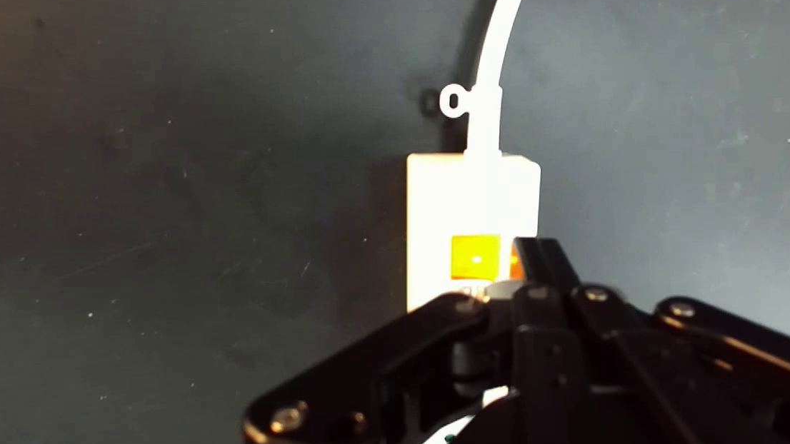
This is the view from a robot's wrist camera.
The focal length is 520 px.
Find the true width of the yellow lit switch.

19 mm wide.

